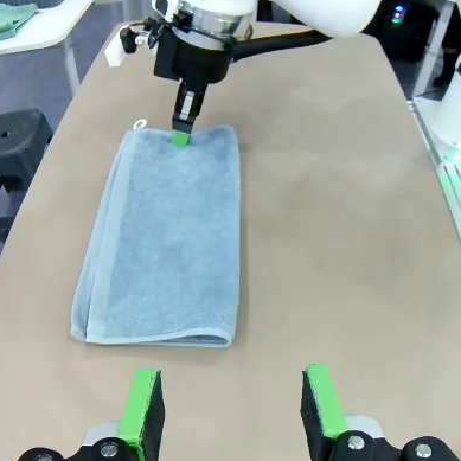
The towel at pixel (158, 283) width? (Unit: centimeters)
17.9 cm
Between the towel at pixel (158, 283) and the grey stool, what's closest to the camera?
the towel
